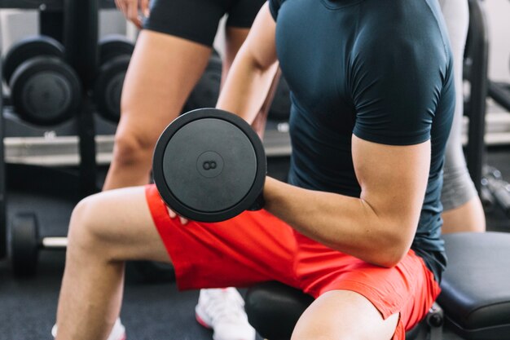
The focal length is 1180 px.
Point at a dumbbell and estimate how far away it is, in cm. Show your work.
Location: (209, 165)
Edge pixels: (164, 131), (261, 204)
Span in the image = √((261 - 164)² + (204 - 131)²) = 121 px
Actual span ≈ 18.0 cm
Depth = focal length × actual span / span in the image = 1180 × 18.0 / 121 = 175.5 cm
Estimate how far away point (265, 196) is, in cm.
180.5
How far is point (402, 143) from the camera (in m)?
1.771
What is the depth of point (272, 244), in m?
1.993
